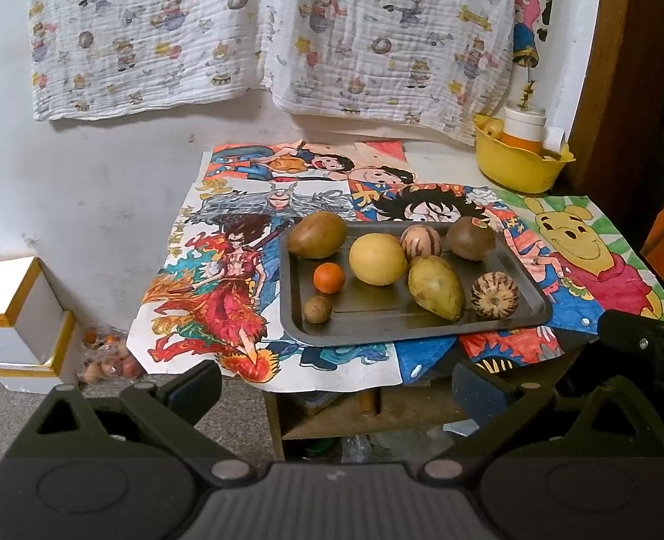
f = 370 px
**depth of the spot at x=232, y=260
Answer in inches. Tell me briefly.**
From where the picture was taken, the spot at x=232, y=260 is about 16.8 inches away.

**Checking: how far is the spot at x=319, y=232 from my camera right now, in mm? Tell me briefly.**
The spot at x=319, y=232 appears at a camera distance of 405 millimetres.

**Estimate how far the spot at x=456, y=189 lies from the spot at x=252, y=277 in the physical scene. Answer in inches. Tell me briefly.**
The straight-line distance between the spot at x=252, y=277 and the spot at x=456, y=189 is 15.4 inches.

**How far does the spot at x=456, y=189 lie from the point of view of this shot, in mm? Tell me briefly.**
Looking through the camera, the spot at x=456, y=189 is about 598 millimetres away.

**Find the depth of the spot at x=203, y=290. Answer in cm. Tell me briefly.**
The spot at x=203, y=290 is at a depth of 38.6 centimetres.

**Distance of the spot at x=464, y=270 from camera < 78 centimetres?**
Yep

